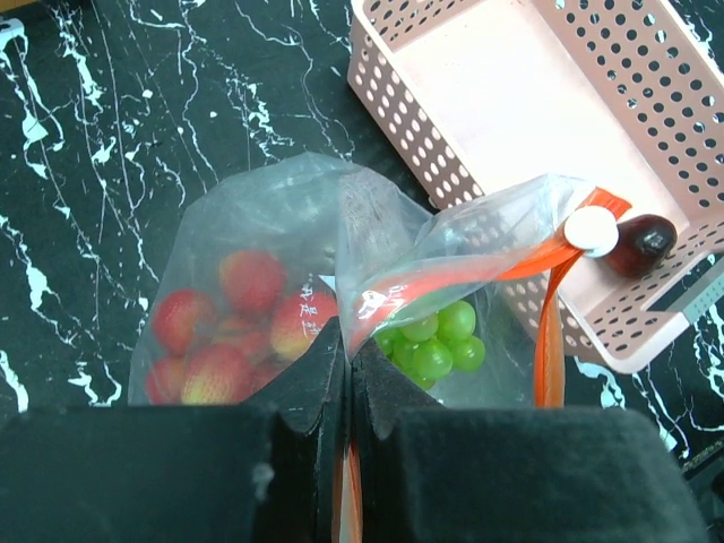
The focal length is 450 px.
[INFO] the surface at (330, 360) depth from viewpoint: 105 millimetres
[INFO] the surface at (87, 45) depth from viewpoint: 319 millimetres
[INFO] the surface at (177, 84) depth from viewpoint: 326 millimetres
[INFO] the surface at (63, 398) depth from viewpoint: 284 millimetres
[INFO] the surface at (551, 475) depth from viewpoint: 30 millimetres
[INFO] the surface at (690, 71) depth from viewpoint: 327 millimetres
